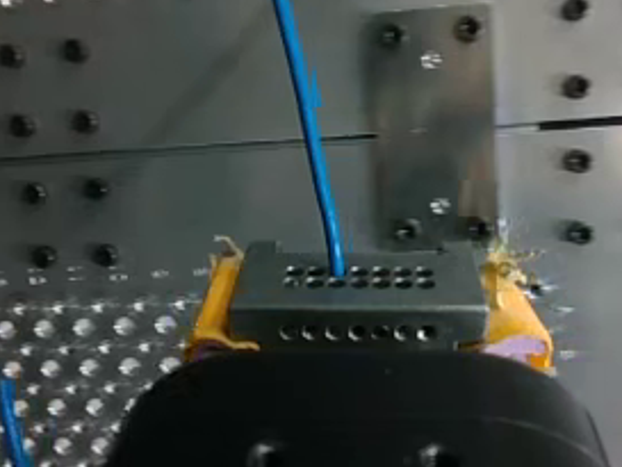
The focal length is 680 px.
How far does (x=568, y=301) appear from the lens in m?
0.309

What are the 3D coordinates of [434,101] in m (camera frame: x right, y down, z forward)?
(0.053, -0.057, 0.295)

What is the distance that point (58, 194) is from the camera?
0.329 meters

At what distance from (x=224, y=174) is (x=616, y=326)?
193 mm

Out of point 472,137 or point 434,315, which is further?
point 472,137

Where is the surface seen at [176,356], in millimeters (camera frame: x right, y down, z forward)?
(-64, 59, 332)

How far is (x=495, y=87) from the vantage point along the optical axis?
29.4 centimetres

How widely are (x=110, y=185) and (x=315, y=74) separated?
108 mm

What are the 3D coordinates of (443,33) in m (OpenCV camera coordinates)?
(0.056, -0.084, 0.289)

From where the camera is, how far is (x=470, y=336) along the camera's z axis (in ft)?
0.360

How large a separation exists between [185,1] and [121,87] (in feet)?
0.156

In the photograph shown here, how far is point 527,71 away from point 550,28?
0.020m

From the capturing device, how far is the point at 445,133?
0.296m

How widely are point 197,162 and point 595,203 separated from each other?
0.180 metres

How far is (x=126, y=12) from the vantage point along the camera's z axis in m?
0.310

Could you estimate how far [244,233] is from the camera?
1.040ft

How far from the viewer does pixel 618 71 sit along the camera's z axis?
0.285 meters

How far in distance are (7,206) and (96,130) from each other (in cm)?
5.8

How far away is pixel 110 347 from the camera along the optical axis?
1.108 ft

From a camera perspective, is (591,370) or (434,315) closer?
(434,315)
